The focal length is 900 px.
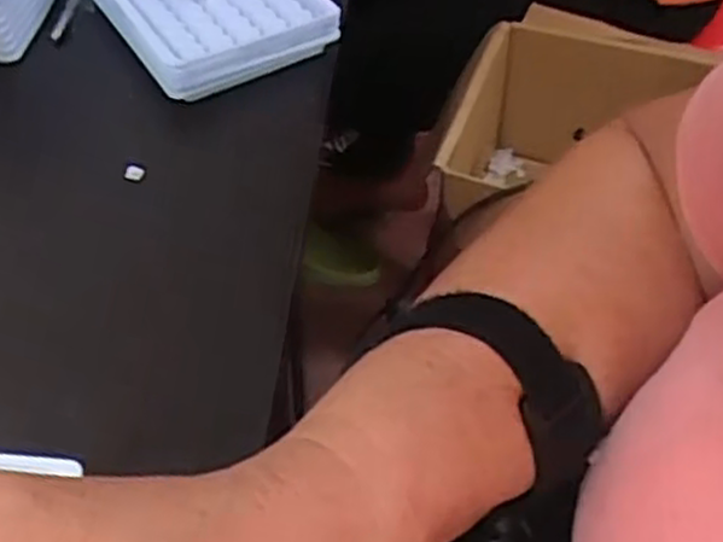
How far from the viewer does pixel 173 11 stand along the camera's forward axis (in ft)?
1.453

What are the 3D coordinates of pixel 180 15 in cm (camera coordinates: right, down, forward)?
(-9.2, -12.9, 44.1)

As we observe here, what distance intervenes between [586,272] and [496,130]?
0.590 meters

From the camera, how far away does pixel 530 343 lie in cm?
26.8

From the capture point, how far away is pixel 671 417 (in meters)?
0.249

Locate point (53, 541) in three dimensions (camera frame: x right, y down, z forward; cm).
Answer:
(-5.6, 4.8, 16.2)

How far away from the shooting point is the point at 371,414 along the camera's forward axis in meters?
0.224

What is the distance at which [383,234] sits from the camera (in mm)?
1314

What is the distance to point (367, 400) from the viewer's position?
22.9cm

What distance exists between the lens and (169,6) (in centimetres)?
44.5

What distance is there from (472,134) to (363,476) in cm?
69.3

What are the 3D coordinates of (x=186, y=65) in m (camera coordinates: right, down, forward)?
(-0.084, -0.098, 0.417)

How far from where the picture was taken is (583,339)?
28.5cm

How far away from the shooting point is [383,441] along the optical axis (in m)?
0.218

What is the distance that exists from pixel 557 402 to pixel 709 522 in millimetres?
57
